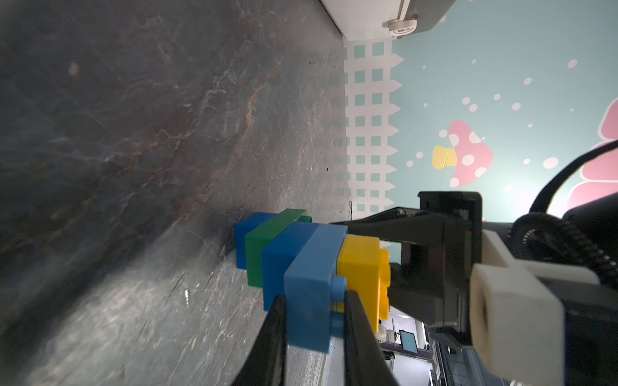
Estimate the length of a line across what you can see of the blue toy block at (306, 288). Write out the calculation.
True span: about 2.4 cm
Endpoints: (284, 288), (345, 288)
Span in pixels = 345 - 284 = 61 px
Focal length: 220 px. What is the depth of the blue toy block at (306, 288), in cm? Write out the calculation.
Distance = focal length * true span / span in pixels = 220 * 2.4 / 61 = 8.7 cm
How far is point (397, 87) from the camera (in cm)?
61.2
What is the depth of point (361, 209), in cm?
81.5
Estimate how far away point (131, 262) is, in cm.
8.7
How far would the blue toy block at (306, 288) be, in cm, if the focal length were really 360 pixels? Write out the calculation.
Distance = focal length * true span / span in pixels = 360 * 2.4 / 61 = 14.2 cm
